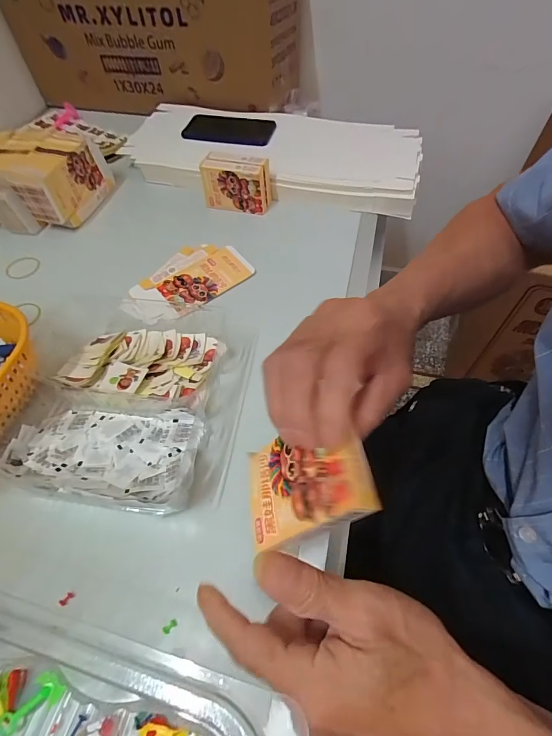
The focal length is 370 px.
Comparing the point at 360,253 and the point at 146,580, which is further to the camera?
the point at 360,253

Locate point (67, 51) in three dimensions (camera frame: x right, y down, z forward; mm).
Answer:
(-404, -616, 746)

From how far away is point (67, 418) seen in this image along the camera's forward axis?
397mm

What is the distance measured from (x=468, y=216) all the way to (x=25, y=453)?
0.483 metres

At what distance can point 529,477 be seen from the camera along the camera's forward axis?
272 millimetres

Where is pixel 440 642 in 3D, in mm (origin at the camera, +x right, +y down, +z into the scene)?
(84, 140, 185)

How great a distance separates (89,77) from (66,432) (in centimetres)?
77.7

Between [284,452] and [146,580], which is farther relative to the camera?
[146,580]

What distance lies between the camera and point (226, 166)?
1.793 feet

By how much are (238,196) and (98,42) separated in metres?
0.467

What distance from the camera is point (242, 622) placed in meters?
0.208

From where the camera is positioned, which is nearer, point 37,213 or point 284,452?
point 284,452

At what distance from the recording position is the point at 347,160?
0.726 metres

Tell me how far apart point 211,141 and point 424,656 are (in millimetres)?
770

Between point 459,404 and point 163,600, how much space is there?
1.226ft

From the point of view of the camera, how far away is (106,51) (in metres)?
0.725

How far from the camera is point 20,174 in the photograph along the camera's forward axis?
0.535m

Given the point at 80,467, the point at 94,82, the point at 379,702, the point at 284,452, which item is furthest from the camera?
the point at 94,82

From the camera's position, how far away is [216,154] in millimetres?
561

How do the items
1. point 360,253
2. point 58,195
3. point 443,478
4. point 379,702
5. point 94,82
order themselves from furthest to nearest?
point 94,82, point 360,253, point 58,195, point 443,478, point 379,702

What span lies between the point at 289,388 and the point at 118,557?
0.239 m

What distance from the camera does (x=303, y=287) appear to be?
65.7 cm

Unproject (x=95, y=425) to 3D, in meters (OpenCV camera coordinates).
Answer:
(-0.181, 0.058, 0.386)
